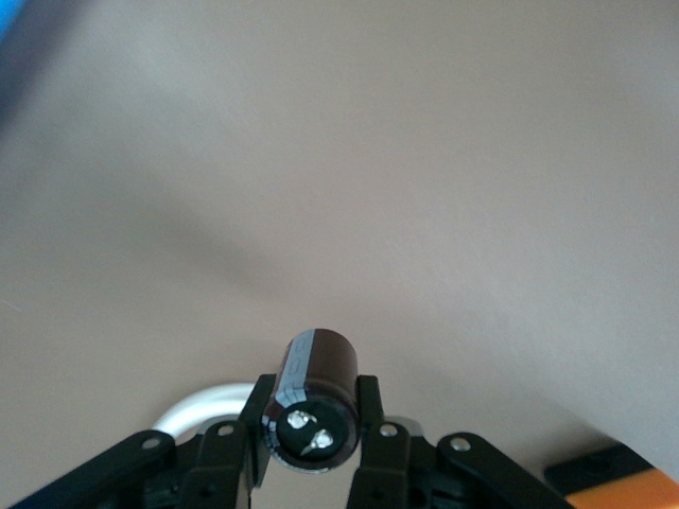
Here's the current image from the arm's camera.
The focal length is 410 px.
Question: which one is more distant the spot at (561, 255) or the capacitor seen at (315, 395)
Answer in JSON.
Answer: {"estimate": "spot at (561, 255)"}

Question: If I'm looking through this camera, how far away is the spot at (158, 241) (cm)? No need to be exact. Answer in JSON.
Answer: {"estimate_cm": 28}

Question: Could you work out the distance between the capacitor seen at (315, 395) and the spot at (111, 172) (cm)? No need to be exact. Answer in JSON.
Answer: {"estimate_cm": 23}

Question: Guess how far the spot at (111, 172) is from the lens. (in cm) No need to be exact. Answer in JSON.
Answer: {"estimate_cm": 27}

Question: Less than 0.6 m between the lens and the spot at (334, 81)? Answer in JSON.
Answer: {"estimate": true}

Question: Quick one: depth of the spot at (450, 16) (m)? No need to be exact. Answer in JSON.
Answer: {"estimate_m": 0.27}

